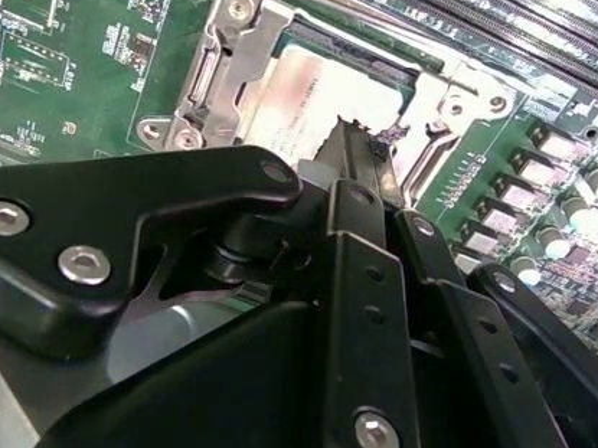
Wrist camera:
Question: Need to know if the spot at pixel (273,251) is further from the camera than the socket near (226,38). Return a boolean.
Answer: false

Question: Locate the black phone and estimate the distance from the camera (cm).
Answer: The camera can't see the black phone from here.

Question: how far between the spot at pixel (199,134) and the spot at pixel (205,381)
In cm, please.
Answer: 12.4 cm

